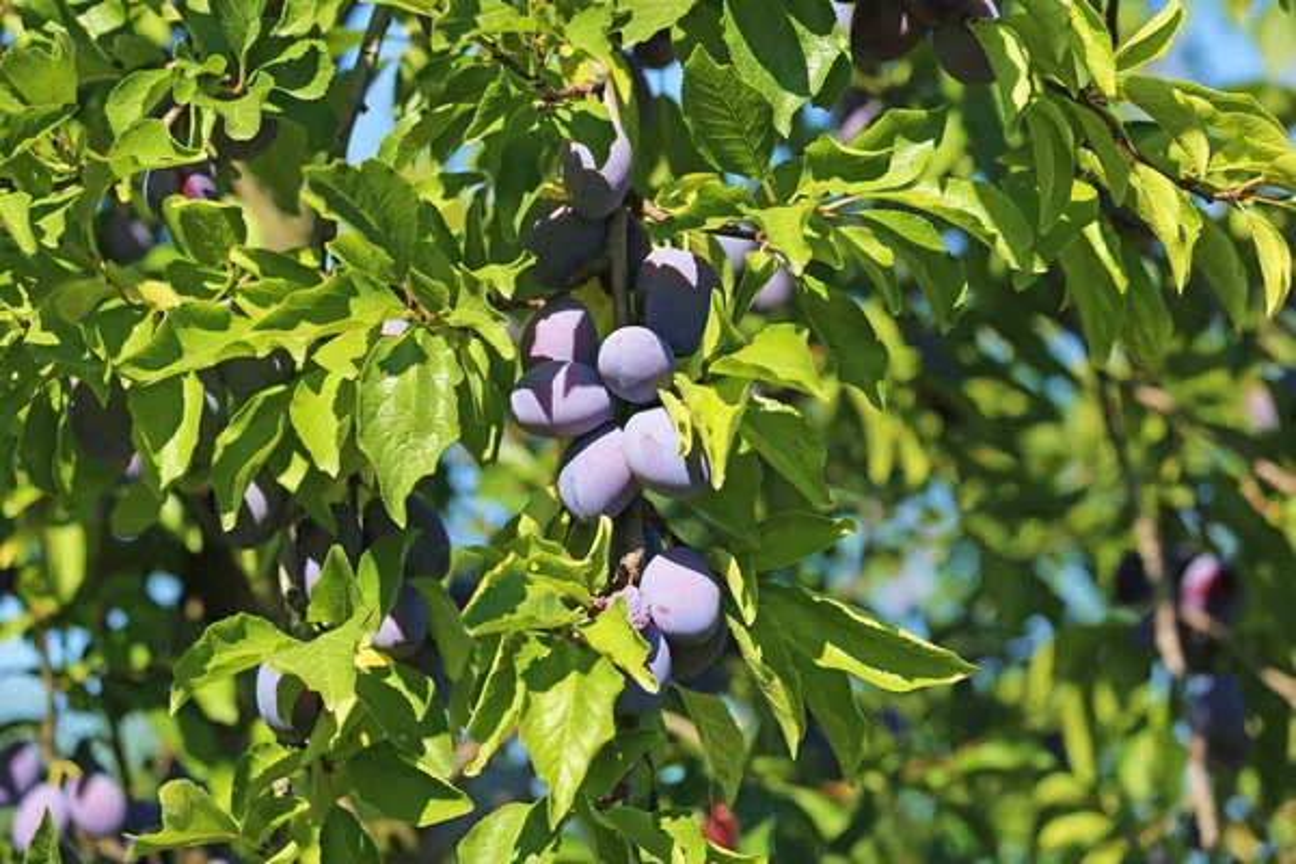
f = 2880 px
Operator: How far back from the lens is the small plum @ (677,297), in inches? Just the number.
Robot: 40.4
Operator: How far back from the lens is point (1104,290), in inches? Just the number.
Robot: 44.9
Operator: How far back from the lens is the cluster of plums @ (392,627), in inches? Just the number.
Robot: 42.5
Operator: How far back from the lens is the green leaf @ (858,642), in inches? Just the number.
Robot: 40.5
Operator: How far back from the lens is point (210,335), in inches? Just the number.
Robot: 39.9
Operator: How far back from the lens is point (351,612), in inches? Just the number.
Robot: 40.9
